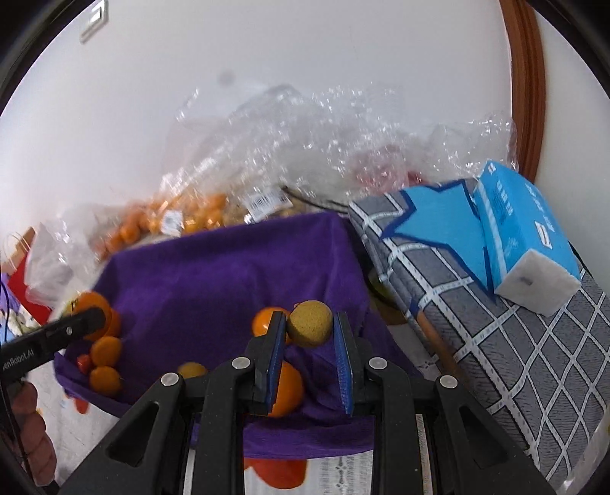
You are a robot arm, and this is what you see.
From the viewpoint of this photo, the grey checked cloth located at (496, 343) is 104 millimeters away.
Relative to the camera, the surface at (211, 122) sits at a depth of 309 millimeters.
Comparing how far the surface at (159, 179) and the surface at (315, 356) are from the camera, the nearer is the surface at (315, 356).
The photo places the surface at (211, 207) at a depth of 310 millimeters.
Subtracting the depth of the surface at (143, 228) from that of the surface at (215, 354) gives -178 millimeters.
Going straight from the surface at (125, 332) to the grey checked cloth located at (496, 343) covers 339 millimeters.
